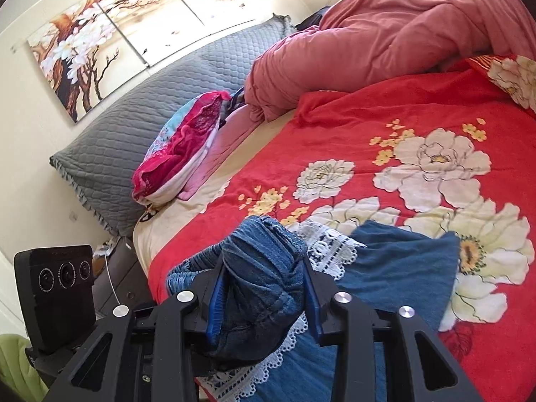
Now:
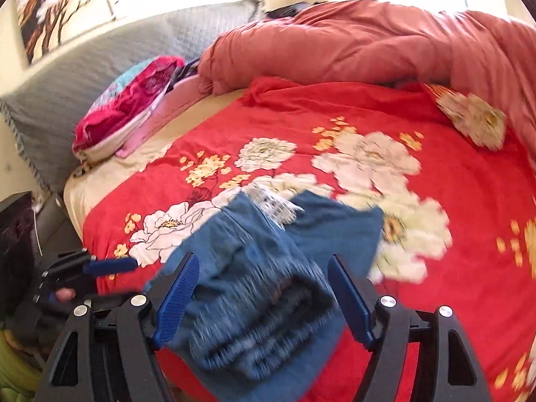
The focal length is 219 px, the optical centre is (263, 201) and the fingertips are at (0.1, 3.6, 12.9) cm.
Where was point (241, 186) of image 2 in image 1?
[299, 221]
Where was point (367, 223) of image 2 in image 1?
[440, 256]
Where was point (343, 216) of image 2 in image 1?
[411, 249]
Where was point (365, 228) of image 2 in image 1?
[437, 264]
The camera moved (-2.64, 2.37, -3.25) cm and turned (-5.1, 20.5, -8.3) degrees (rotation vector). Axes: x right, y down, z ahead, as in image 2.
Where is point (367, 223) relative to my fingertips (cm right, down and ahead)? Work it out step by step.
Match in image 1: (440, 256)
Lens distortion: too large to triangulate
Depth by eye ≈ 20.4 cm
Right of the camera ≈ 10.6 cm
Down from the camera ≈ 2.2 cm
From the fingertips = (right, down, depth) - fingertips = (10.6, 2.2, 20.4) - (0.1, 3.6, 12.9) = (10.5, -1.4, 7.5) cm
Between the fingers? no
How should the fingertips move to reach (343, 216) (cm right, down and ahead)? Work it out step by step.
Match in image 1: (411, 249)
Lens distortion: too large to triangulate
Depth by eye ≈ 22.2 cm
Right of the camera ≈ 8.5 cm
Down from the camera ≈ 1.5 cm
From the fingertips = (right, down, depth) - fingertips = (8.5, 1.5, 22.2) - (0.1, 3.6, 12.9) = (8.4, -2.1, 9.3) cm
Between the fingers? no
